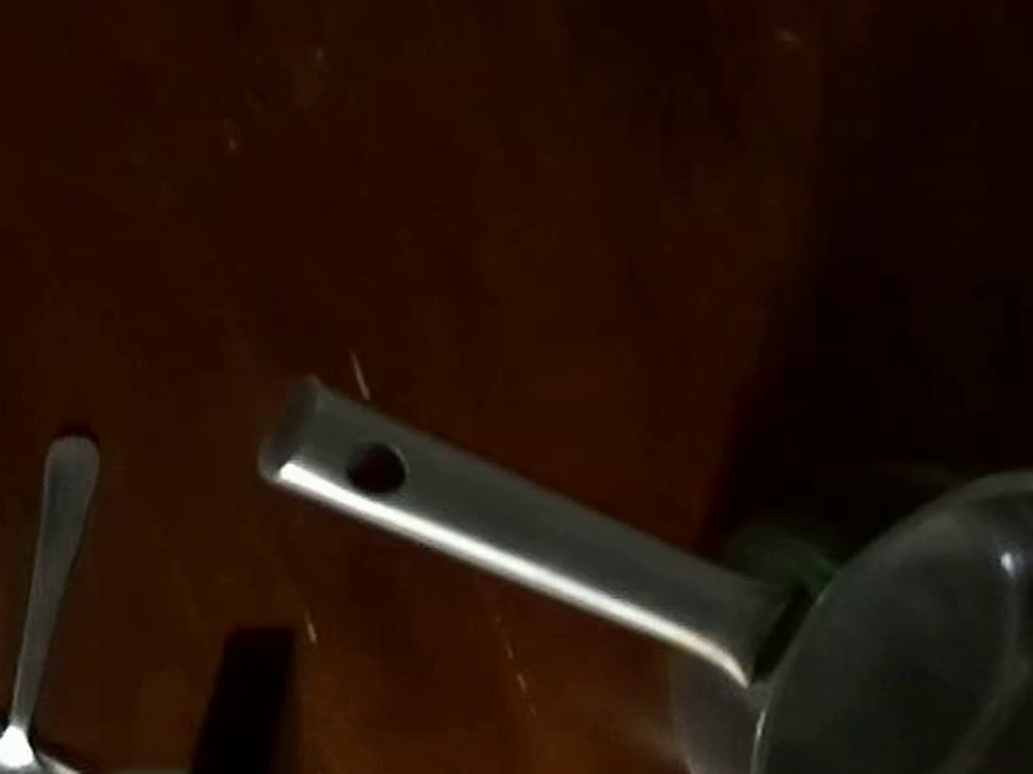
Q: How about the pot handle, does it exceed 5 cm across? Yes or no?
A: No.
Q: what depth is the pot handle at
Tell me briefly.
A: About 29.1 cm from the camera.
